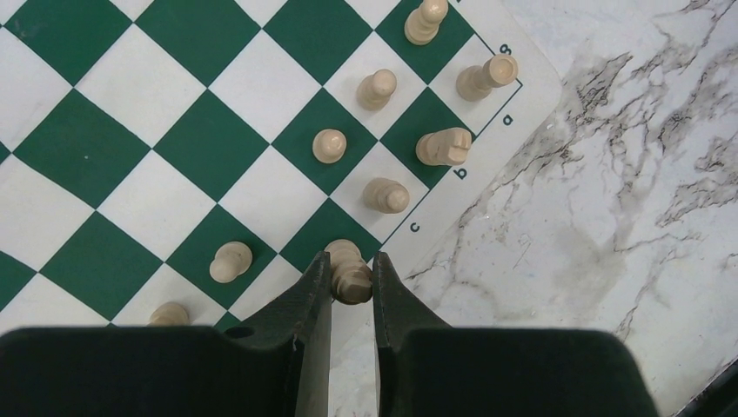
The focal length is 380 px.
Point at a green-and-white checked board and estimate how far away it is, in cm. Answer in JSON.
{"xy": [172, 95], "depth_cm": 16.7}
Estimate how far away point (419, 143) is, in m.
0.183
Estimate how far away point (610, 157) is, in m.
0.212
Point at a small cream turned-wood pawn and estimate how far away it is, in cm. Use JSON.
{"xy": [229, 265], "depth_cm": 15.7}
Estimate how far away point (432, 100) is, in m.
0.189
